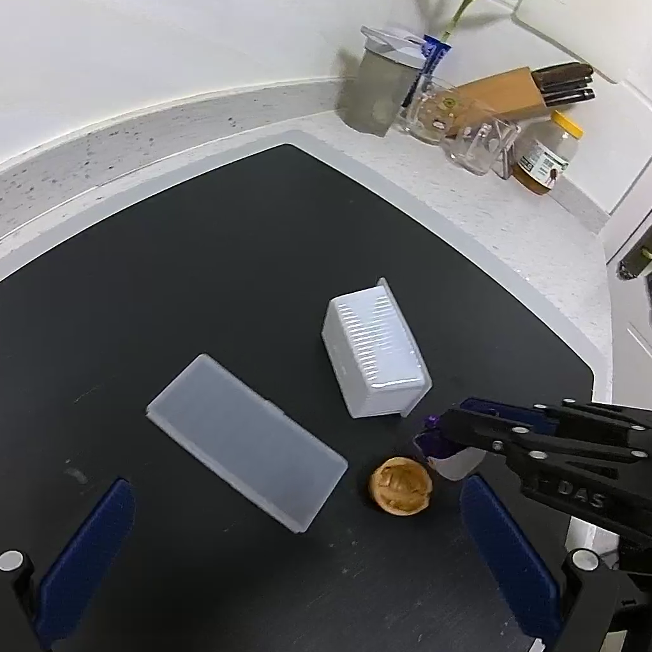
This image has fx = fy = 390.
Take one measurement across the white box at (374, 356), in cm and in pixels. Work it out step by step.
True span ~ 7.7 cm
Edges: (349, 294), (397, 412)
Span in the image = sqrt((397 - 349)**2 + (412 - 294)**2) = 127 px
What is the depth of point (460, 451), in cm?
20.7
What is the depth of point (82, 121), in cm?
24.5
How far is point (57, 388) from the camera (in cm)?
19.9
